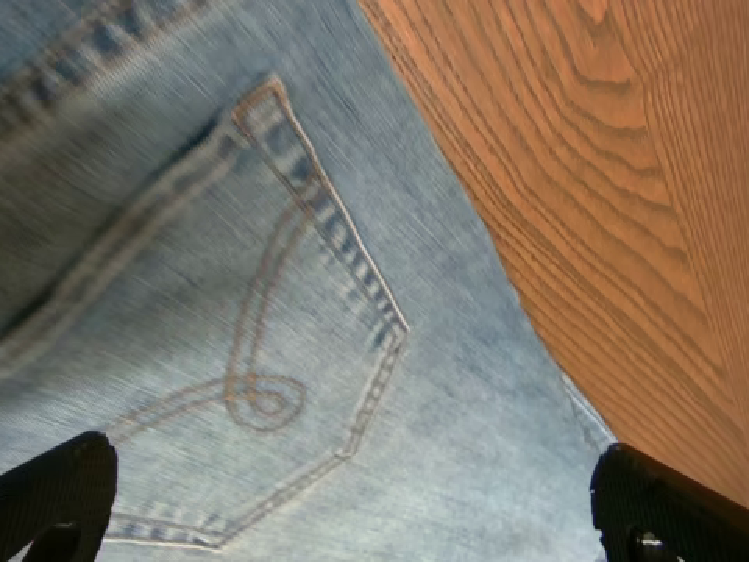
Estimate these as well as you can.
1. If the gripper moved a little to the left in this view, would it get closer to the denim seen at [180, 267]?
yes
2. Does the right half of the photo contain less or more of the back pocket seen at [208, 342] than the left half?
less
